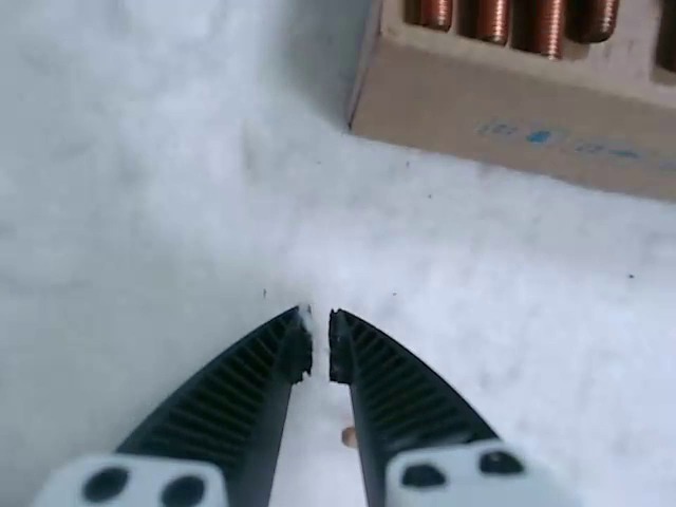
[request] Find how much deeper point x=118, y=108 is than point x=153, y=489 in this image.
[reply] 96 mm
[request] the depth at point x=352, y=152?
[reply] 177 mm
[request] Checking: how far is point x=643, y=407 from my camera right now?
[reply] 177 mm
